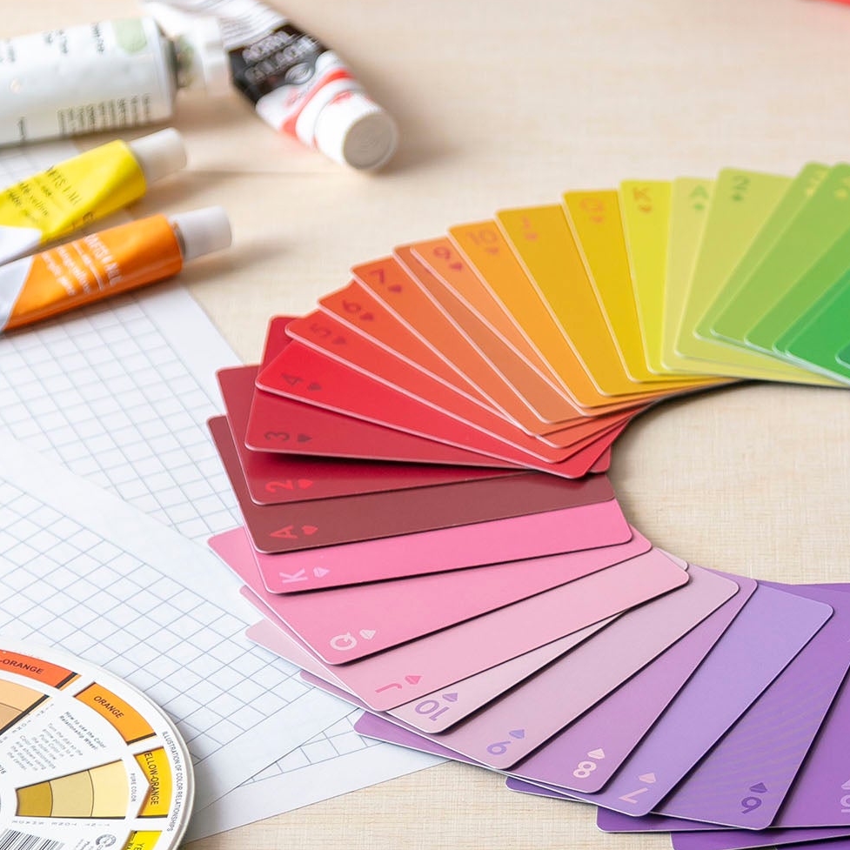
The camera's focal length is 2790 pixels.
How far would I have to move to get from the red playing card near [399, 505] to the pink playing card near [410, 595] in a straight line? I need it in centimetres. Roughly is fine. 3 cm
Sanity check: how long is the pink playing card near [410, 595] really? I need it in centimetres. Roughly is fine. 9 cm
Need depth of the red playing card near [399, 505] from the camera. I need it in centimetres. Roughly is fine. 63 cm
